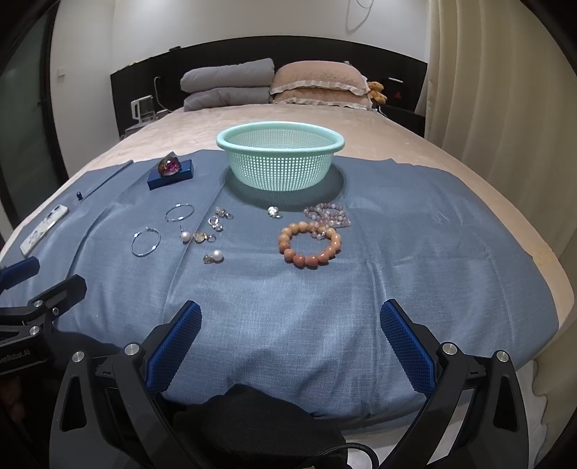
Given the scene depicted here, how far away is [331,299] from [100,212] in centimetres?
40.1

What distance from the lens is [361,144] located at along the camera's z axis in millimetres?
538

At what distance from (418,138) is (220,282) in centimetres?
94.5

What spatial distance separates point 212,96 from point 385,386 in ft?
5.134

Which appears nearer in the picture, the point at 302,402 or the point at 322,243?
the point at 302,402

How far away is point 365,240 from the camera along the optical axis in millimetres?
252

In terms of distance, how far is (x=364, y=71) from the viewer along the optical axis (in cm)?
133.2

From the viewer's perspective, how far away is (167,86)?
4.533 ft

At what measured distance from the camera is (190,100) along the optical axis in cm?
116.3

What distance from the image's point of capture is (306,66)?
115.7 centimetres

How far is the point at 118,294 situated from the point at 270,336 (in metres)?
0.171

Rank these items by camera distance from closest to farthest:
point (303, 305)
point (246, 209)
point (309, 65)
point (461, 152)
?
point (303, 305) → point (246, 209) → point (461, 152) → point (309, 65)

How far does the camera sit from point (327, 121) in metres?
0.771

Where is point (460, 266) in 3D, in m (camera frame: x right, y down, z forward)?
(0.217, 0.033, 0.215)

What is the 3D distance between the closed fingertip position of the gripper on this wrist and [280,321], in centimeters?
6.1

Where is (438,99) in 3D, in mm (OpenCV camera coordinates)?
(1069, -996, 1054)

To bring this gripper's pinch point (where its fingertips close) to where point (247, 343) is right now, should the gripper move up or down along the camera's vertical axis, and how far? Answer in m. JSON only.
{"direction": "down", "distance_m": 0.049}

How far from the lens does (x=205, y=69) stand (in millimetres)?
1079

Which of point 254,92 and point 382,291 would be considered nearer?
point 382,291

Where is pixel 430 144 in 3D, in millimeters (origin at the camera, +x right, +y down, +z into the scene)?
(580, -389, 704)

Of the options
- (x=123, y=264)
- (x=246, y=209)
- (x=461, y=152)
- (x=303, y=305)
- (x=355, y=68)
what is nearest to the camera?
(x=303, y=305)

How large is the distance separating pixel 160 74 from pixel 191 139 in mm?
1586

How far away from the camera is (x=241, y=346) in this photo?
0.165 m

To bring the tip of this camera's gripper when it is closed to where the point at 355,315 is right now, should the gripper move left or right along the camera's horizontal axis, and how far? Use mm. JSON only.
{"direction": "right", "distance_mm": 59}

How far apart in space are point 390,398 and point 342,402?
41mm

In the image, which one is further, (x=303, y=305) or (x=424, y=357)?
(x=303, y=305)

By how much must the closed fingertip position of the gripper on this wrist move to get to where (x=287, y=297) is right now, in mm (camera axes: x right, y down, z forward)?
(-1, 16, 67)
